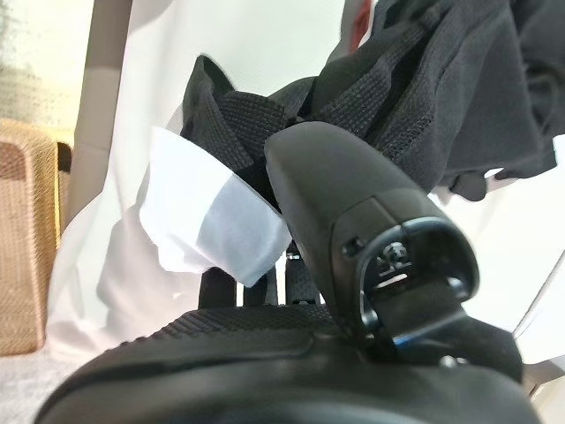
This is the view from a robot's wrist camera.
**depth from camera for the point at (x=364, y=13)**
10.4 inches

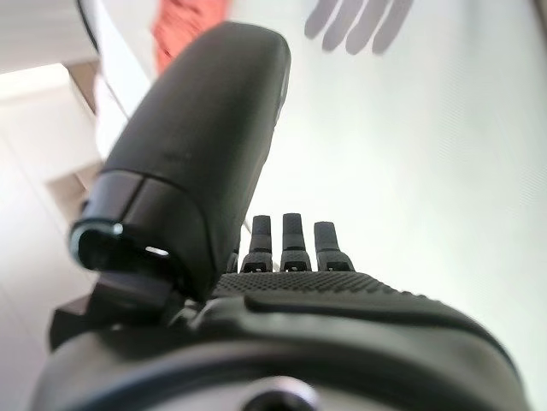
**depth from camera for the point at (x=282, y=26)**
13.2 inches

